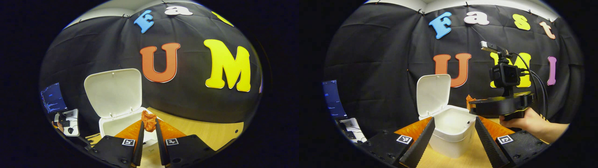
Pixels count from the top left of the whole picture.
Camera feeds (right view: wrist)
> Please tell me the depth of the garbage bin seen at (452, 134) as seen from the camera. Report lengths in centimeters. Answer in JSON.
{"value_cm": 20.9}
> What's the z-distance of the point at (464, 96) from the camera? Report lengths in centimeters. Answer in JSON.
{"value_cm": 63.3}
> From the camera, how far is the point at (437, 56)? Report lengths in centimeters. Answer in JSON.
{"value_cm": 69.1}
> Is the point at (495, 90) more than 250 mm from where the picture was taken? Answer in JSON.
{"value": true}
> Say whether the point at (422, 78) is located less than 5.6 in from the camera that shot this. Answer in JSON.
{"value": false}
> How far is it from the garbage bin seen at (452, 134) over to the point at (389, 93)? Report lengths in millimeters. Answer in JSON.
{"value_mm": 651}
